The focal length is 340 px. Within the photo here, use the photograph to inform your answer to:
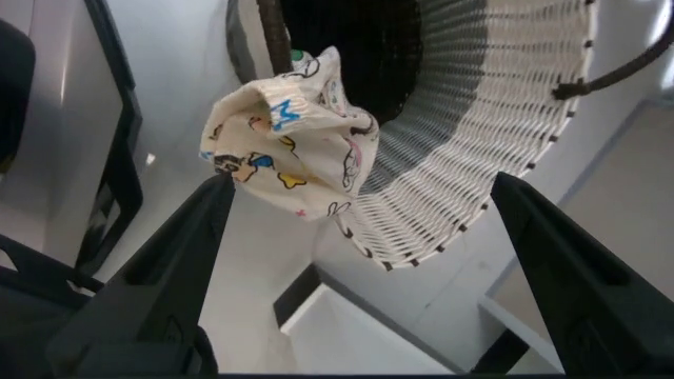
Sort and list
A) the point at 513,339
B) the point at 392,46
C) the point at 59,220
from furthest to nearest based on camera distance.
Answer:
the point at 513,339, the point at 392,46, the point at 59,220

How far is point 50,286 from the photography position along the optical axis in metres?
0.231

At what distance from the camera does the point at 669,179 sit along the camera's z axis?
93.9 centimetres

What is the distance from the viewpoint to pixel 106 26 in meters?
0.391

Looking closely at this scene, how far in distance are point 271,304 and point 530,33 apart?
79.3cm

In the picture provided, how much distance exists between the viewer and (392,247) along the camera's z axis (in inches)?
15.65

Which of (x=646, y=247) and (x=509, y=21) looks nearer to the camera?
(x=509, y=21)

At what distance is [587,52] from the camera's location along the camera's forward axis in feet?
1.152

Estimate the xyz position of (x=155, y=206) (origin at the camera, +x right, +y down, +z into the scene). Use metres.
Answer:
(-0.369, 0.038, 0.706)

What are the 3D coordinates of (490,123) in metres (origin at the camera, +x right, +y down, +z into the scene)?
(0.213, -0.088, 0.458)

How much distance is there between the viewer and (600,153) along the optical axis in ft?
3.518

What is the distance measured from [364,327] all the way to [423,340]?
39.2 centimetres

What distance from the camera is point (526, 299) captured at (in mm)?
1054

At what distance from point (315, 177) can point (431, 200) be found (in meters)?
0.225

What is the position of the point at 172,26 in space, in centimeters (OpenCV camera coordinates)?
(-28.8, -29.0, 60.6)

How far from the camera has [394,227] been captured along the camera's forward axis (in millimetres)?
435

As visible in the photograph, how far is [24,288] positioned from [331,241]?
69.2cm

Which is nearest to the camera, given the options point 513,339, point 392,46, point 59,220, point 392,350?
point 59,220

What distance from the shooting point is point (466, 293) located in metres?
1.108

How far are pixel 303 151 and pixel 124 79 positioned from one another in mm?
325

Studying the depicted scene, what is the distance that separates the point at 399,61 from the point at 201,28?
0.369 metres

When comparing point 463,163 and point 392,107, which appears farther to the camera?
point 392,107

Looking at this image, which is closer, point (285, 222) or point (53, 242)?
point (53, 242)
